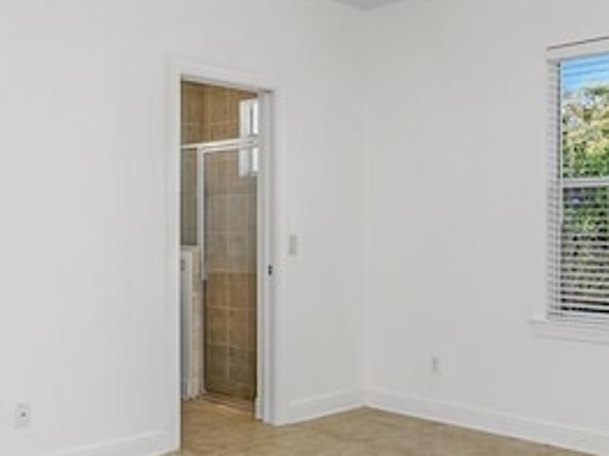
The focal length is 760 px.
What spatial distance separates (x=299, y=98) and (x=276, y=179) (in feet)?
1.85

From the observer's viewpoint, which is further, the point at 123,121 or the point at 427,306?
the point at 427,306

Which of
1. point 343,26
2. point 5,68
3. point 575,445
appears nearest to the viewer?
point 5,68

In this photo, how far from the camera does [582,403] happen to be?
4415 millimetres

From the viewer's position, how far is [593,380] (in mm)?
4373

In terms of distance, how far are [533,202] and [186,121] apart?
8.71 feet

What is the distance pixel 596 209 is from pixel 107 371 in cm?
284

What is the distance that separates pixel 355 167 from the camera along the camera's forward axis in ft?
17.6

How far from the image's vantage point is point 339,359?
5209 millimetres

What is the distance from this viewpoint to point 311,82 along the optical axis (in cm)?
504

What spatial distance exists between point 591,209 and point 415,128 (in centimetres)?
123

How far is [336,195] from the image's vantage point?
5223mm

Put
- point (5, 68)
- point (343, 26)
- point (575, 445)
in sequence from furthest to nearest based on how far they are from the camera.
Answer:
point (343, 26), point (575, 445), point (5, 68)

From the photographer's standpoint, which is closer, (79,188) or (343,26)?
(79,188)

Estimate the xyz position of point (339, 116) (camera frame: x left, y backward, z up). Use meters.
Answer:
(-0.22, -5.24, 0.76)

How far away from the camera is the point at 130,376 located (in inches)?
157

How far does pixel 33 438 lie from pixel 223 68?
230cm

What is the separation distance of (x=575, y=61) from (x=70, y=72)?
2847mm

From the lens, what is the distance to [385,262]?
17.4 ft

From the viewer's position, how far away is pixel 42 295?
3602 millimetres

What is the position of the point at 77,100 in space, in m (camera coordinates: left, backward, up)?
(1.15, -3.75, 0.64)

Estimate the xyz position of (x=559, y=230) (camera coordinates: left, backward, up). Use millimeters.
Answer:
(-1455, -4589, -13)
